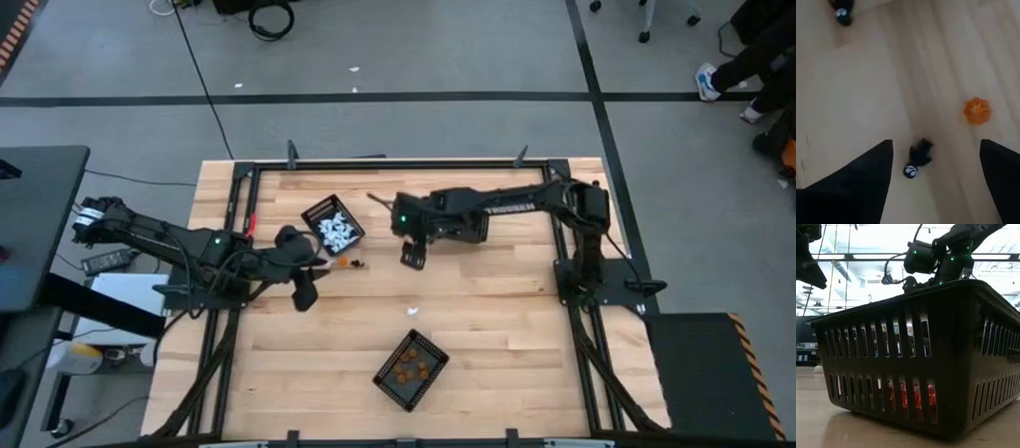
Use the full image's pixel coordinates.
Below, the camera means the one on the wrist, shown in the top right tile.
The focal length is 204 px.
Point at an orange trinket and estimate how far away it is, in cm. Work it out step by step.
Location: (977, 111)
Edge pixels: (963, 107), (990, 115)
Size in the image = √((990 − 963)² + (115 − 107)²) = 28 px
True size ≈ 2.3 cm
Distance from the camera = focal length × true size ÷ size in the image = 204 × 2.3 ÷ 28 = 16.8 cm
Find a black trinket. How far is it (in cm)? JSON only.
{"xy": [917, 160], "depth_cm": 16.7}
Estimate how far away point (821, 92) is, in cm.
17.9
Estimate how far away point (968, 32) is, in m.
0.179
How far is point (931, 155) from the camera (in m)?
0.175
